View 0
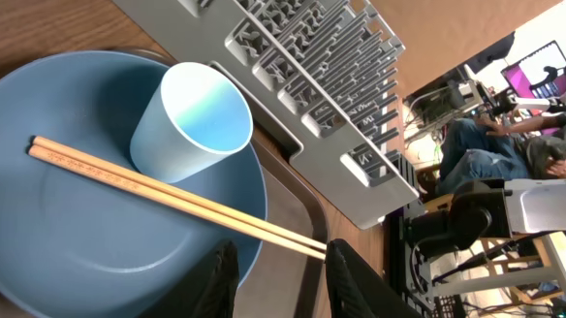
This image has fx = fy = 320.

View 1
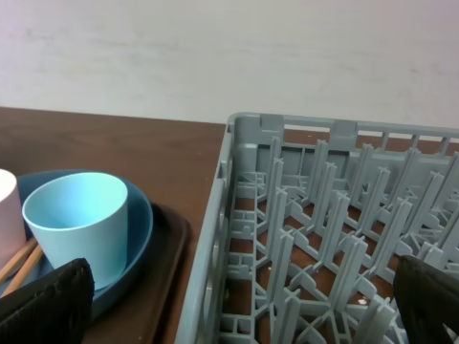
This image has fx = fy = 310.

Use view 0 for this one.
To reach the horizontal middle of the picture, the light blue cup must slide right.
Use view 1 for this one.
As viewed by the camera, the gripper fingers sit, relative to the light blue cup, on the right.
